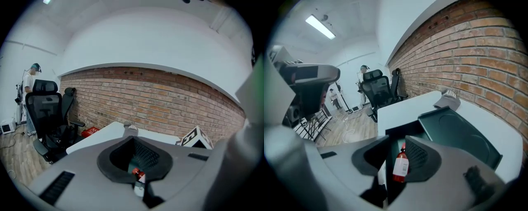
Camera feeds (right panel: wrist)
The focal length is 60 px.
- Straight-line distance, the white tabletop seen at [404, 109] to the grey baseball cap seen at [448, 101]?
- 26.6cm
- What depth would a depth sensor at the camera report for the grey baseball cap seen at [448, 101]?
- 27.9cm
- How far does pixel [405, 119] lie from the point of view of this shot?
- 32.4cm
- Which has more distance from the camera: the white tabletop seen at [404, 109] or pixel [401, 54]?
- Pixel [401, 54]
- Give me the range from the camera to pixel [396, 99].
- 110.3cm
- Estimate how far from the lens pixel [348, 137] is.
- 120.6cm
